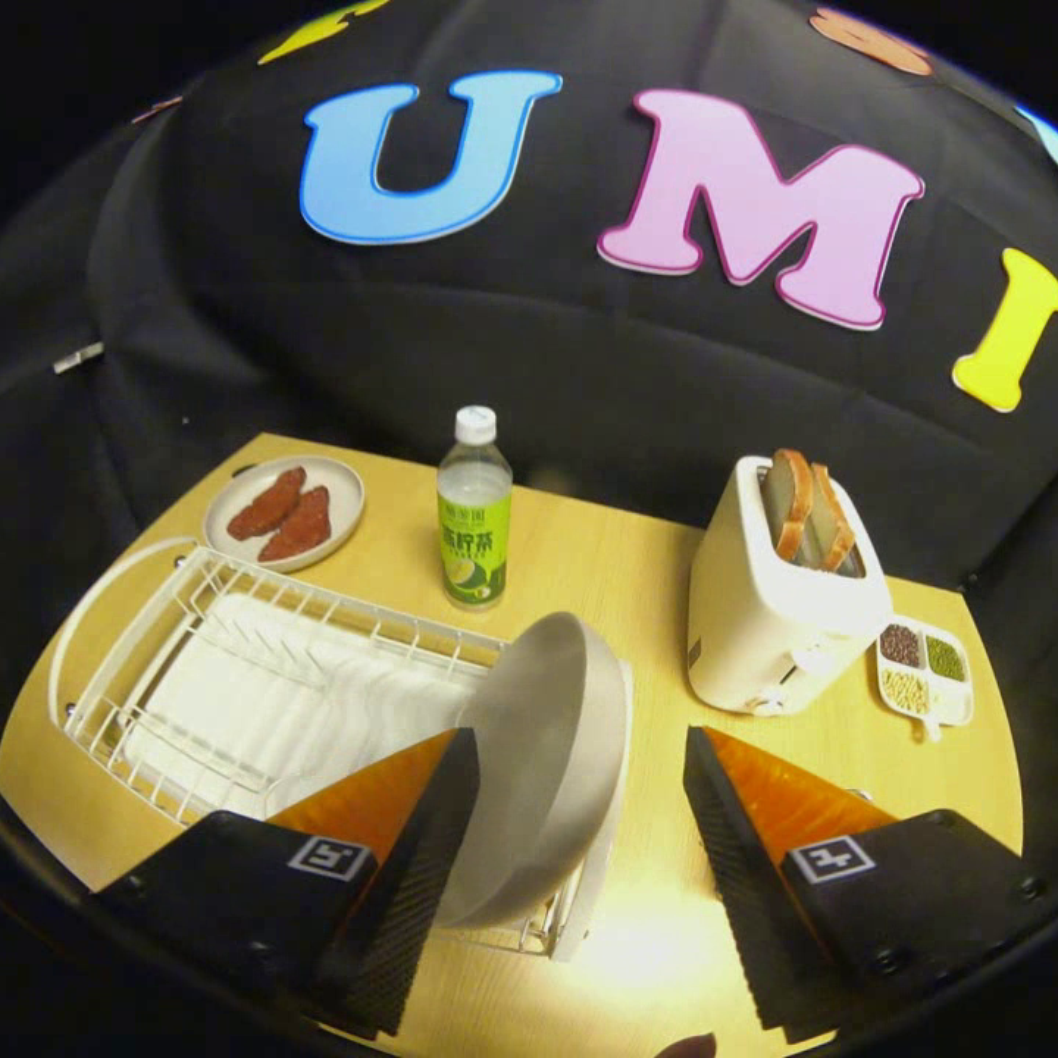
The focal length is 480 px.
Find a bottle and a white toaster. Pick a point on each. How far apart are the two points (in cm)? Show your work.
Bottle: pixel (475, 507), depth ≈ 34.9 cm
White toaster: pixel (773, 609), depth ≈ 30.7 cm
Offset across the image ≈ 22.4 cm
Depth offset = 34.9 − 30.7 = 4.2 cm
Distance = √(offset across the image² + depth offset²) = √(22.4² + 4.2²) = 22.8 cm
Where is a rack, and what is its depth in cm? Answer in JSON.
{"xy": [259, 684], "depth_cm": 32.4}
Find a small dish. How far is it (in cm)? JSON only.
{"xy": [288, 510], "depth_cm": 46.3}
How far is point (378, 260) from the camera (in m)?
0.435
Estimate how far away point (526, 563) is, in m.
0.501
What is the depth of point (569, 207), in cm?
39.1
